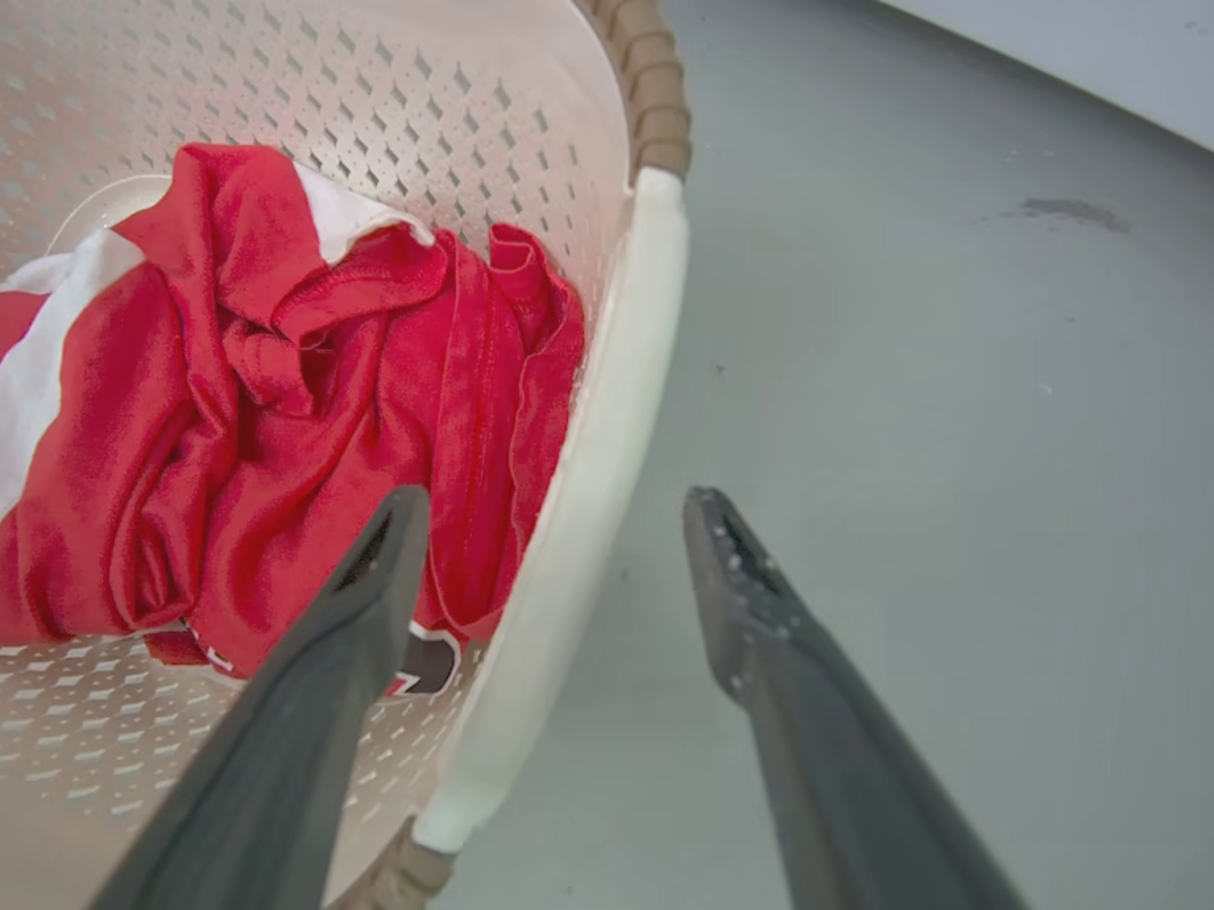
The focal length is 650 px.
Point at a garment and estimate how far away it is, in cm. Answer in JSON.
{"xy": [145, 430], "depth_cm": 20.9}
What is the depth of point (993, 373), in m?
0.276
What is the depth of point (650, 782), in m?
0.256
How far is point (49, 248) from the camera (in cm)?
29.4
